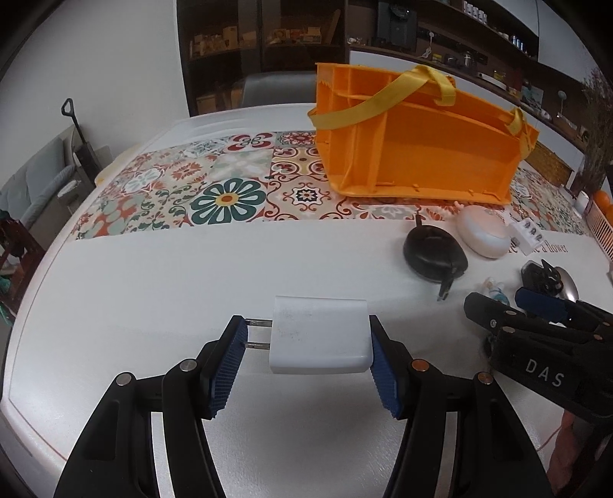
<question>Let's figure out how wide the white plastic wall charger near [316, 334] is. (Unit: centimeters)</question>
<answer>4 cm</answer>
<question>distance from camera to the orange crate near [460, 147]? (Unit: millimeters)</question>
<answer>202 mm</answer>
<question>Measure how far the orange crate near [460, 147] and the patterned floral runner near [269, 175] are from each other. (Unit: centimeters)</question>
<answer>24 cm</answer>
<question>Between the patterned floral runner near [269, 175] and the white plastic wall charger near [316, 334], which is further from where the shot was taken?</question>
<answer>the patterned floral runner</answer>
